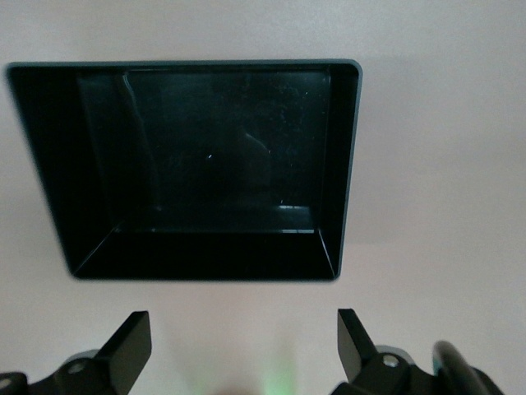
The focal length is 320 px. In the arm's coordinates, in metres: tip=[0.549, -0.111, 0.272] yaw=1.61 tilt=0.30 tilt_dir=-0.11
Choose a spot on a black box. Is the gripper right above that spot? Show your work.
Black box: pixel (343, 164)
Going straight down, the gripper lands at: (264, 157)
Gap right in the image: about 0.093 m
Gap up in the image: about 0.011 m (measured parallel to the ground, though from here the point appears below the landing spot)
Image right, in the arm's axes = (cos(yaw), sin(yaw)) = (cos(1.61), sin(1.61)) = (-0.039, 0.999)
Image up, in the arm's axes = (-sin(yaw), cos(yaw)) = (-0.999, -0.039)
Move = gap right * image right + gap up * image up = 0.093 * (-0.039, 0.999) + 0.011 * (-0.999, -0.039) = (-0.015, 0.092) m
Target = tip + move = (0.549, -0.111) + (-0.015, 0.092) = (0.534, -0.019) m
Length of the move = sqrt((-0.015)^2 + 0.092^2) = 0.093 m
Lined up (within 0.02 m)? 0.093 >= 0.02, so no
